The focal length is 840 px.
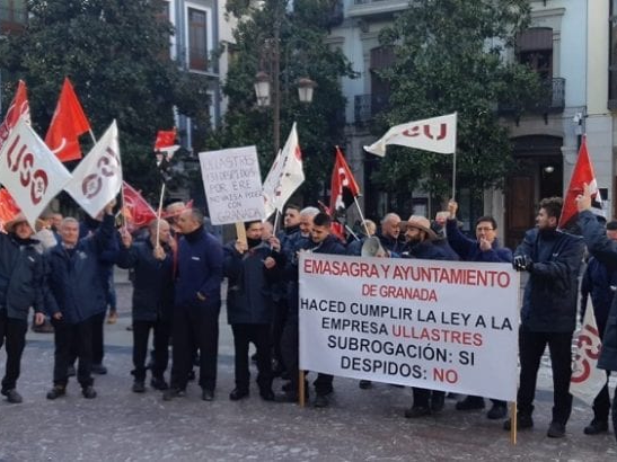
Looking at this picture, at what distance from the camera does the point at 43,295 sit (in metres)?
7.69

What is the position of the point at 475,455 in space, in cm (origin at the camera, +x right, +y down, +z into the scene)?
(117, 158, 583)

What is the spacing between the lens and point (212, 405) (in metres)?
7.48

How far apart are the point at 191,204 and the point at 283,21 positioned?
1822 centimetres

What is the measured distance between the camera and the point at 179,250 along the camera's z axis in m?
7.68

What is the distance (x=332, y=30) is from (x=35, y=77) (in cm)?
914

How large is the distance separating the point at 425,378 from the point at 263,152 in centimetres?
1785

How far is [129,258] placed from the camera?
8102mm

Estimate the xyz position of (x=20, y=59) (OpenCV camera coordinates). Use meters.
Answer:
(-8.05, -4.83, 24.35)

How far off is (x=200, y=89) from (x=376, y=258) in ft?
67.9

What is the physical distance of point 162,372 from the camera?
816cm

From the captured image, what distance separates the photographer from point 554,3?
22916 mm

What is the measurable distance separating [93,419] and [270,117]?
712 inches

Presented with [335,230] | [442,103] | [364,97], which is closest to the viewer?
[335,230]

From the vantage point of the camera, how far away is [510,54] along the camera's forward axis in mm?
23464

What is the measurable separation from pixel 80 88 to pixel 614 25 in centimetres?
1470

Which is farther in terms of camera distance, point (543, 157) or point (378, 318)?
point (543, 157)

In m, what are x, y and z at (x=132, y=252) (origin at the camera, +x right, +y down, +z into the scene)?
(-1.66, 0.21, 8.12)

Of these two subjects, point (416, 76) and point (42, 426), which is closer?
point (42, 426)

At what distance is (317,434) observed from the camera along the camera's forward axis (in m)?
6.48

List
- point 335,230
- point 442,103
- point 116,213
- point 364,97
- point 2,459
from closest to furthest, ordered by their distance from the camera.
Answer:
point 2,459
point 335,230
point 116,213
point 442,103
point 364,97

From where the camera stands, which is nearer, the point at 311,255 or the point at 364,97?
the point at 311,255

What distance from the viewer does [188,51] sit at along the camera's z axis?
105 feet
